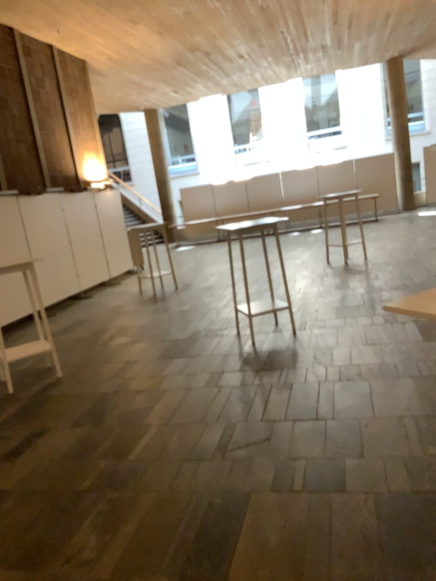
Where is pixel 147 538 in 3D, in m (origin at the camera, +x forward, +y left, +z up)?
(2.30, 0.33, -1.19)

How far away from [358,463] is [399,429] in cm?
45

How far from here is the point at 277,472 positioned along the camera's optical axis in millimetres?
2656

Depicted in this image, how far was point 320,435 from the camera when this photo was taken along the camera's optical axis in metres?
2.98

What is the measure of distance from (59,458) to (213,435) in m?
1.02

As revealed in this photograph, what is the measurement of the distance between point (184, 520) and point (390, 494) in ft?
3.29

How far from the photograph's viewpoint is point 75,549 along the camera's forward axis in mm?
2299

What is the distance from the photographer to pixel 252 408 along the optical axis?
3.51 m

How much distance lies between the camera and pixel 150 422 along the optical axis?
11.6 ft

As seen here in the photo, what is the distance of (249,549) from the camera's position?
2119mm

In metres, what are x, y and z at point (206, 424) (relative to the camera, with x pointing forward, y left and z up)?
(3.36, 0.07, -0.96)

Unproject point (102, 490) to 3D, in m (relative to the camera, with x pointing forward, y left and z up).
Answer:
(2.76, 0.65, -1.16)

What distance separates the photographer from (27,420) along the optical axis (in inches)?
153

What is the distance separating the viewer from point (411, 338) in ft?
14.4

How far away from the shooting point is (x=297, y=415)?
3303 millimetres

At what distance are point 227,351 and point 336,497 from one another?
2489 mm
